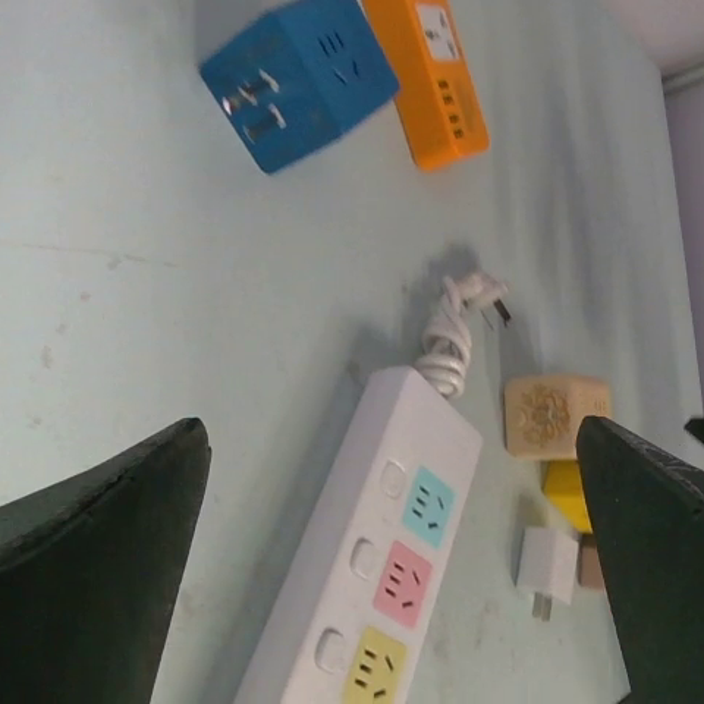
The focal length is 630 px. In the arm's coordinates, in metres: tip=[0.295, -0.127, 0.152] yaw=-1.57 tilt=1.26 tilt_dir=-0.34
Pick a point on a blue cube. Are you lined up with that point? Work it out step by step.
Blue cube: pixel (299, 79)
Where the gripper would land, going straight down: (120, 456)
Gap right in the image ≈ 0.037 m
Gap up in the image ≈ 0.162 m
Image right, in the arm's axes = (cos(yaw), sin(yaw)) = (cos(-1.57), sin(-1.57)) = (0.001, -1.000)
Image up, in the arm's axes = (-sin(yaw), cos(yaw)) = (1.000, 0.001)
Move = gap right × image right + gap up × image up = 0.037 × (0.001, -1.000) + 0.162 × (1.000, 0.001) = (0.162, -0.037) m
Target = tip + move = (0.295, -0.127) + (0.162, -0.037) = (0.457, -0.164) m
Length of the move = √(0.162² + (-0.037)²) = 0.166 m
Lined up (within 0.02 m)? 0.166 ≥ 0.02, so no
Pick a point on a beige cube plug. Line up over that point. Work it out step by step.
Beige cube plug: pixel (550, 402)
Where the gripper would land, going straight down: (120, 456)
Gap right in the image ≈ 0.274 m
Gap up in the image ≈ 0.049 m
Image right, in the arm's axes = (cos(yaw), sin(yaw)) = (cos(-1.57), sin(-1.57)) = (0.001, -1.000)
Image up, in the arm's axes = (-sin(yaw), cos(yaw)) = (1.000, 0.001)
Move = gap right × image right + gap up × image up = 0.274 × (0.001, -1.000) + 0.049 × (1.000, 0.001) = (0.049, -0.274) m
Target = tip + move = (0.295, -0.127) + (0.049, -0.274) = (0.344, -0.401) m
Length of the move = √(0.049² + (-0.274)²) = 0.278 m
Already lined up (within 0.02 m)? 0.278 ≥ 0.02, so no
